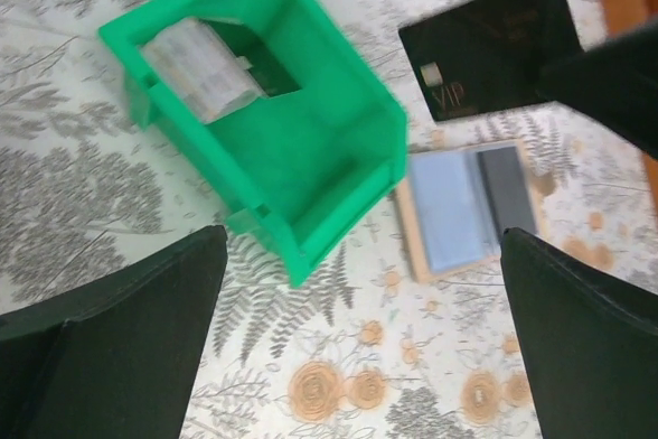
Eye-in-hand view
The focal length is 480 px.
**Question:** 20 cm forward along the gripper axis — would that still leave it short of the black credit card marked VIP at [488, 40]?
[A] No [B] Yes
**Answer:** [A]

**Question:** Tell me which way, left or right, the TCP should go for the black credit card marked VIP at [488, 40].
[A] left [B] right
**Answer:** [B]

